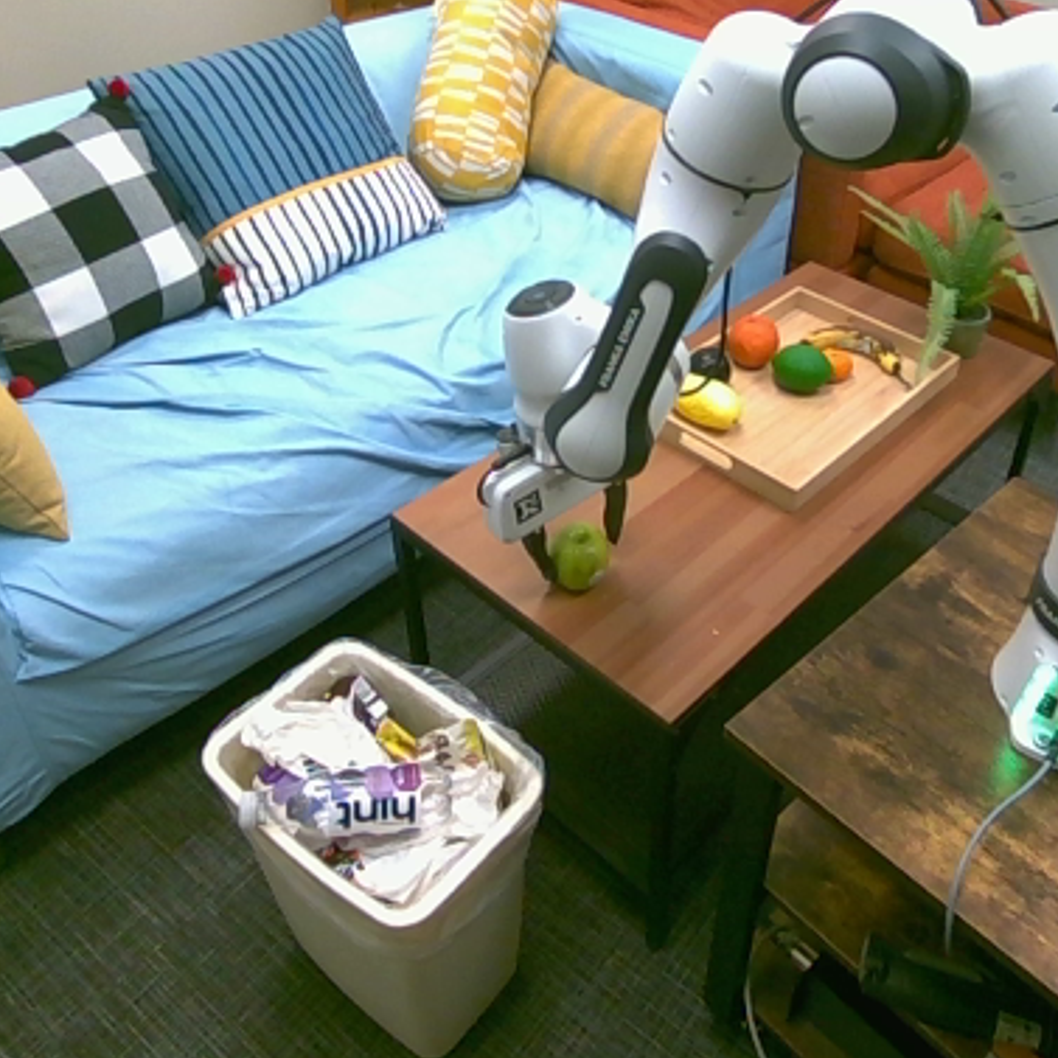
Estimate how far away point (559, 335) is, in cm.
103.8
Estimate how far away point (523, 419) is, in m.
1.103
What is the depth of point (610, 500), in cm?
122.4
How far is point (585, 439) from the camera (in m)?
0.971
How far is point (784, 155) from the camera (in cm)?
86.2
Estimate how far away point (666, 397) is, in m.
1.010
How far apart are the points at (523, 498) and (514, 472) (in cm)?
3.0
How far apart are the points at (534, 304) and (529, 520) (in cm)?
24.0
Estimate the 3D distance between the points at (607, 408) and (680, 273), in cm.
14.1
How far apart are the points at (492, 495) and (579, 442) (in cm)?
17.9
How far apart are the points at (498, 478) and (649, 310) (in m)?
0.297
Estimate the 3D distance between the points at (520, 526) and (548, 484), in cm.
5.2
